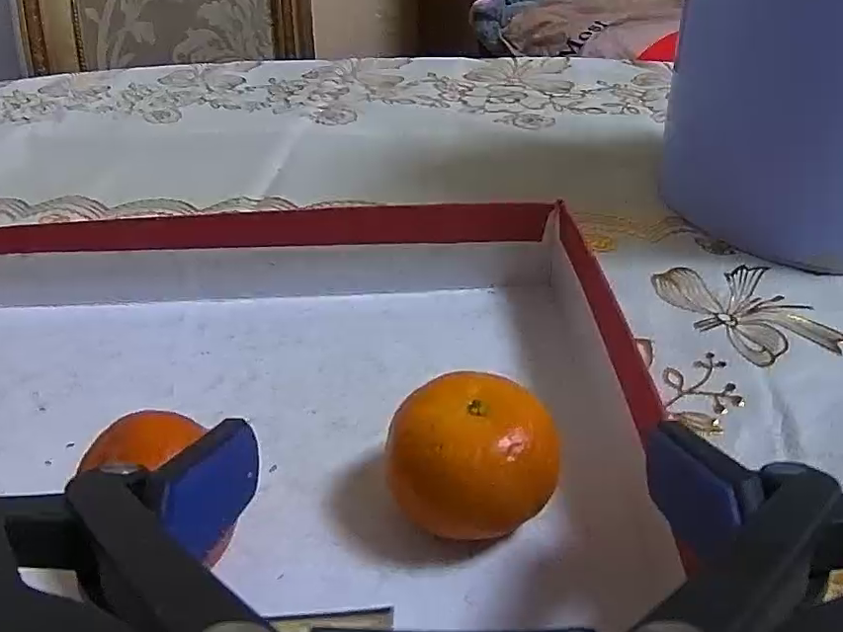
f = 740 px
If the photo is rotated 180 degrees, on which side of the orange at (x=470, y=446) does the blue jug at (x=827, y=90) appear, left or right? Left.
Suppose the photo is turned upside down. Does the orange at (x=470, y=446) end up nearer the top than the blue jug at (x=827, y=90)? Yes.
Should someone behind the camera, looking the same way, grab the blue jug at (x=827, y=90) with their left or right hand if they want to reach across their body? Left.
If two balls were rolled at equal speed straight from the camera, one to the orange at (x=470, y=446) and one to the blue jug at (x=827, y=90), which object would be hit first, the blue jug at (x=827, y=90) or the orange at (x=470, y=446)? The orange.
